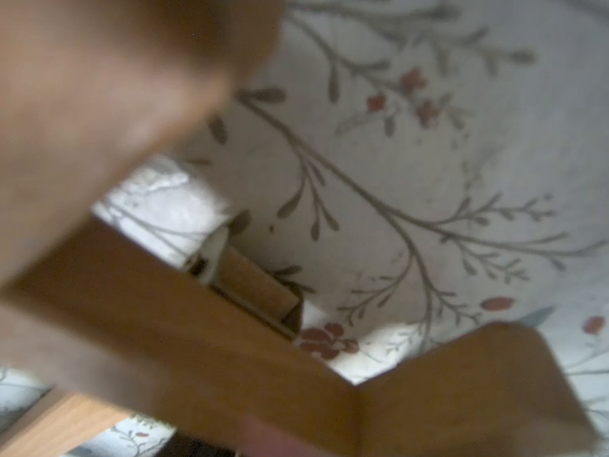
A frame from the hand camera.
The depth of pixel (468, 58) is 0.041m.
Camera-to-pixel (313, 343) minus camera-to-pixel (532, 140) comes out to 0.040m.
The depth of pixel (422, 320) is 0.076m.
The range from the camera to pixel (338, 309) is 0.076m.
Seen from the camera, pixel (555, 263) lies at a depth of 0.061m.
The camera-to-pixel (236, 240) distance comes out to 0.065m.
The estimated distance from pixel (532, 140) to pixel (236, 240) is 0.063m.
